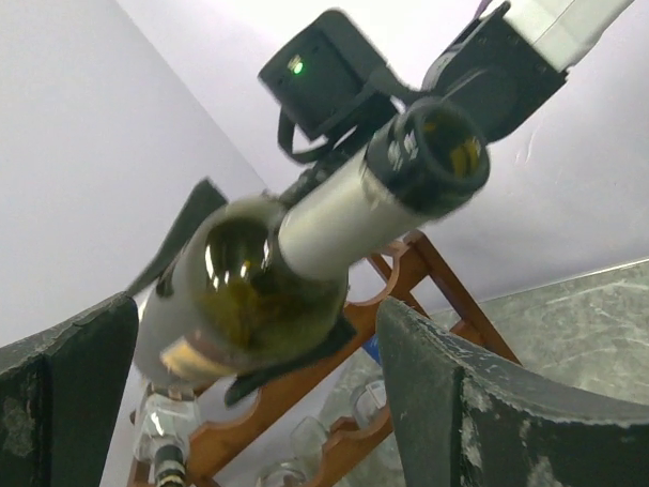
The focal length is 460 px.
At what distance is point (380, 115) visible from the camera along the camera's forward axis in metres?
0.311

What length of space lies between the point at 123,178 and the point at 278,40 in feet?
1.145

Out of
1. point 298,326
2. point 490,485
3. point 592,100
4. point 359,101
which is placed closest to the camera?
point 490,485

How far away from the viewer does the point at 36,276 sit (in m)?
0.625

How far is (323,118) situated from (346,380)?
2.178 ft

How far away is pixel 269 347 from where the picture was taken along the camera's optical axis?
18.7 cm

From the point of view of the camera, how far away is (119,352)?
126 millimetres

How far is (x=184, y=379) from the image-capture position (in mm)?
239

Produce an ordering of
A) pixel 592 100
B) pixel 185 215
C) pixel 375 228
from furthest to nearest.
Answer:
pixel 592 100, pixel 185 215, pixel 375 228

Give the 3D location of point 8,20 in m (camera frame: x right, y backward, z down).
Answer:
(-0.521, -0.707, -0.367)

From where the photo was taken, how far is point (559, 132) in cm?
66.7

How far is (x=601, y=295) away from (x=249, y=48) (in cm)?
66.3

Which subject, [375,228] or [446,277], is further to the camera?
[446,277]

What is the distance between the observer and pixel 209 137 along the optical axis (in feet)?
2.978

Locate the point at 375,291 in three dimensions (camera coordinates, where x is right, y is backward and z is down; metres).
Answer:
(0.106, -0.996, 0.102)

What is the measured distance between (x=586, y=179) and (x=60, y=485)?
0.743 meters

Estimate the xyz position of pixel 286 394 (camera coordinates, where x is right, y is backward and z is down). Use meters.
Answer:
(-0.041, -0.473, 0.156)

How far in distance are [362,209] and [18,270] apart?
0.650 metres

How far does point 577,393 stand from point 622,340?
1.934ft

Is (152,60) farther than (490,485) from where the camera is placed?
Yes

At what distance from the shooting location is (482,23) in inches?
10.72

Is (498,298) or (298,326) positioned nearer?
(298,326)

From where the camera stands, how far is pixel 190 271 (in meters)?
0.195
